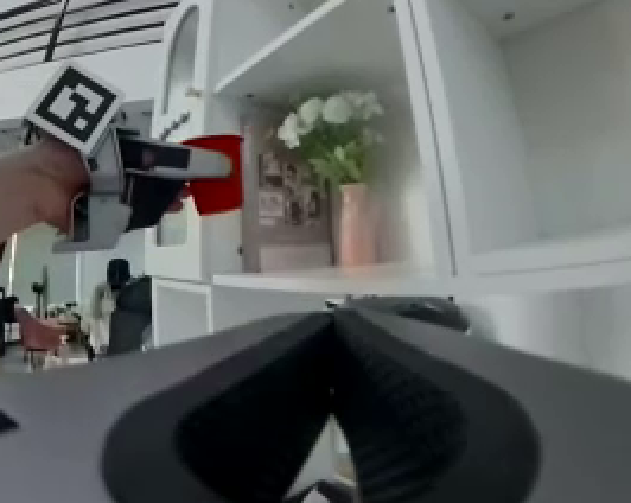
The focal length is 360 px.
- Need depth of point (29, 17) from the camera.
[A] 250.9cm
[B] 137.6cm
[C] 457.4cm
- A
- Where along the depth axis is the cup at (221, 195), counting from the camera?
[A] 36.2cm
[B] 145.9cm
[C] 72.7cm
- A
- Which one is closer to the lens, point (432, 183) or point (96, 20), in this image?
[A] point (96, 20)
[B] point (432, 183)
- B
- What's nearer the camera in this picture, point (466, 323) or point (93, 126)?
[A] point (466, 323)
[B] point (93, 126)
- B
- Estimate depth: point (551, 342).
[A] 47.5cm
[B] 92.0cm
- B
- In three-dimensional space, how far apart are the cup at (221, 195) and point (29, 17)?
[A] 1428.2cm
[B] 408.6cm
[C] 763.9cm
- B
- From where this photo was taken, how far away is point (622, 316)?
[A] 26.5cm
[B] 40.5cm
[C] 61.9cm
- C
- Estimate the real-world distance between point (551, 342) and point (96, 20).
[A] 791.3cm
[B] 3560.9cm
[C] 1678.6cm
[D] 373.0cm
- D
